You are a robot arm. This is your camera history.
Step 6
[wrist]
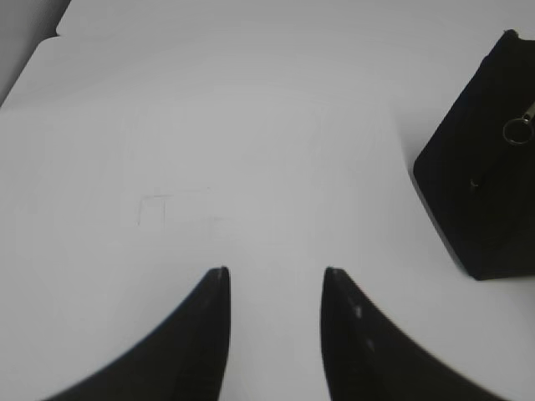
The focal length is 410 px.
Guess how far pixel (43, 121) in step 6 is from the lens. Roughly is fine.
45 cm
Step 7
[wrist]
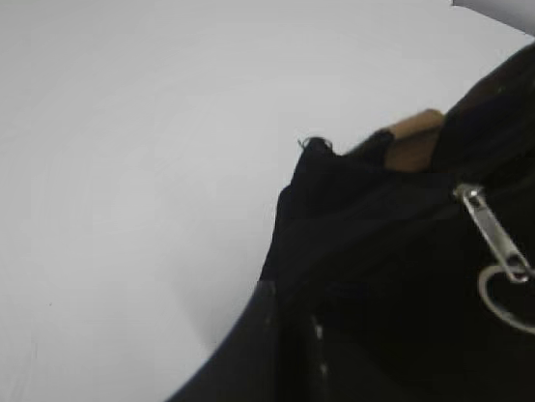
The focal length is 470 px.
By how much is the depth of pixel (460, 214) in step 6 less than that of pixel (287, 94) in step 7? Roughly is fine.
12 cm
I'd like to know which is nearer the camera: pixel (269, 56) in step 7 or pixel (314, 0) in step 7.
pixel (269, 56) in step 7
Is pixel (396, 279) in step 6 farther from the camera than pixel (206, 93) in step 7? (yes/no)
no
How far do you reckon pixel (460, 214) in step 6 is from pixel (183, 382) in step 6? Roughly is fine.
31 cm
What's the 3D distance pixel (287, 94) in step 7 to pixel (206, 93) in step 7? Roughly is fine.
8 cm
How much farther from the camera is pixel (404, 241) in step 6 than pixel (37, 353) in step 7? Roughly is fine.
8 cm
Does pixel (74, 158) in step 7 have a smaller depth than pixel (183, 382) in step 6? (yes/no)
no
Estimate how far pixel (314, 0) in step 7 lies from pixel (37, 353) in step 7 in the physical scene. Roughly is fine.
50 cm
